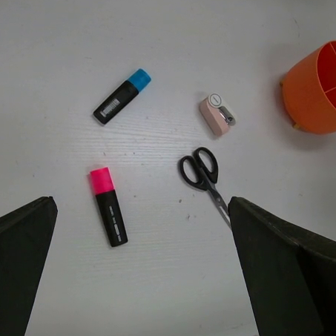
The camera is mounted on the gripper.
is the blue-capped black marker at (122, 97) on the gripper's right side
no
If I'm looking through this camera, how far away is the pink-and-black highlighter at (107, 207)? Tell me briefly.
About 37.9 cm from the camera.
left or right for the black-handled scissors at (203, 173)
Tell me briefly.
Looks like right.
